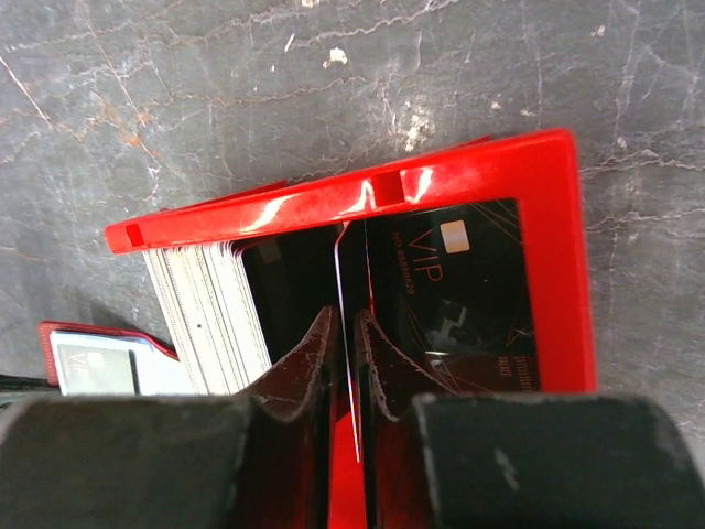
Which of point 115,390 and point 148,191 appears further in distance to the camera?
point 115,390

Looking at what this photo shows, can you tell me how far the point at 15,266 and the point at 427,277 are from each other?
1.178 ft

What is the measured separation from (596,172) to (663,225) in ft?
0.086

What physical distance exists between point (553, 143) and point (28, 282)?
1.360 ft

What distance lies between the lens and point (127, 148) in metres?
0.243

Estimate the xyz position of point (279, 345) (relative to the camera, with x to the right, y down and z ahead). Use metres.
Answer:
(-0.027, 0.030, 0.164)

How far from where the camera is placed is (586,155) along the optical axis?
139mm

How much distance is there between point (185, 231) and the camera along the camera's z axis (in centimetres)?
12.7

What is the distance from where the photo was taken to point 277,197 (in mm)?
106

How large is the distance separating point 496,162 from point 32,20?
0.966ft

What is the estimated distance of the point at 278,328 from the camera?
0.163 meters

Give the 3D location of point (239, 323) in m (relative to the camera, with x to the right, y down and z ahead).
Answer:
(-0.041, 0.021, 0.159)

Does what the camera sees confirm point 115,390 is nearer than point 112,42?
No

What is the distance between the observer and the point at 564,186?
0.250ft

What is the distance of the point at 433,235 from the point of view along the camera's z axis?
0.161m

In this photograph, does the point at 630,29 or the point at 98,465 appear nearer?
the point at 98,465

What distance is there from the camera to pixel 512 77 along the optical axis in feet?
0.467

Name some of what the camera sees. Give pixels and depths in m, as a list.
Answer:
- dark VIP card [452, 298]: 0.168 m
